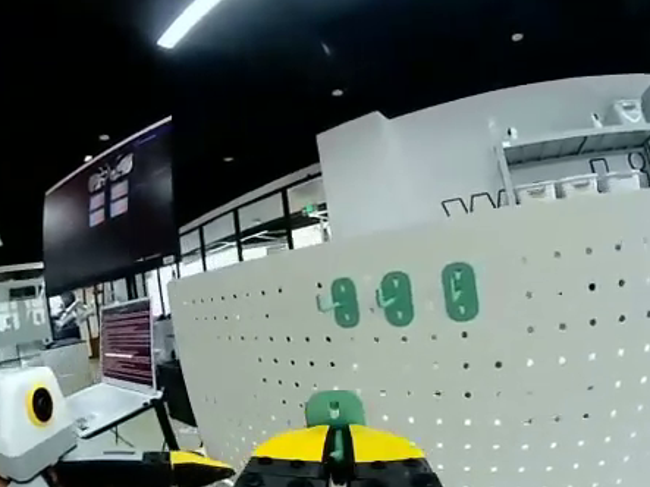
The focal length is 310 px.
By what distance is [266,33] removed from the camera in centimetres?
184.0

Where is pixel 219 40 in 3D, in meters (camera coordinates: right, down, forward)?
(-0.761, -1.501, 1.811)

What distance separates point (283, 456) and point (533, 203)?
0.216 metres

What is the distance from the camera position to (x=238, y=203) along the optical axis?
4803 mm

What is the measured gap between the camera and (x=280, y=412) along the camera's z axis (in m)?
0.322

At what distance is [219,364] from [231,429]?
0.106 meters

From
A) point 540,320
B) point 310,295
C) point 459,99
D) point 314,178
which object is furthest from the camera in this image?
point 314,178

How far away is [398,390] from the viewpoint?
0.241 meters

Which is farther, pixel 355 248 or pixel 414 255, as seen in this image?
pixel 355 248

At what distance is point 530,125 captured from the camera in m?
2.129

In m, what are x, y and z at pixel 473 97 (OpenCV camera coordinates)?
(1.340, -1.396, 2.421)

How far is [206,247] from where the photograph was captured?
17.361 feet

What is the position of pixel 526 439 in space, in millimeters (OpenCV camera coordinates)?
(163, 152, 173)

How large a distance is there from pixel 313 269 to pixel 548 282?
204mm

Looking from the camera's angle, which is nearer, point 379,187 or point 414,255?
point 414,255

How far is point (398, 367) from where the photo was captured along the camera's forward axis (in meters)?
0.242

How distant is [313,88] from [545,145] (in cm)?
196.7

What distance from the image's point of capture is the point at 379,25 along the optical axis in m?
1.833

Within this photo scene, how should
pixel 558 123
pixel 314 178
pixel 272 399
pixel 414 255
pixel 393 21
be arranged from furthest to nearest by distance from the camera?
pixel 314 178 > pixel 558 123 > pixel 393 21 > pixel 272 399 > pixel 414 255

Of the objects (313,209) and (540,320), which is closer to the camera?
(540,320)

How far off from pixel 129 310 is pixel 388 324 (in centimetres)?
76.9

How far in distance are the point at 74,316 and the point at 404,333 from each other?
4.847m

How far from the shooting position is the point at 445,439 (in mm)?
214
